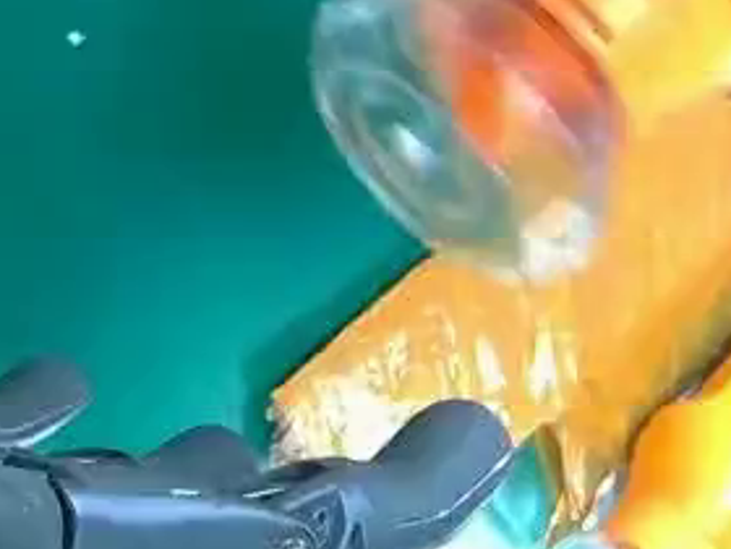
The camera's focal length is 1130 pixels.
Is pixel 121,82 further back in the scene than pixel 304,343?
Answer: no
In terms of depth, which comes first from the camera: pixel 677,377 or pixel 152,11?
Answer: Pixel 152,11 is nearer.
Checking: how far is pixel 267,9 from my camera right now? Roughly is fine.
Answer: Around 312 millimetres.
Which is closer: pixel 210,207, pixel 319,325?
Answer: Pixel 210,207 is in front.
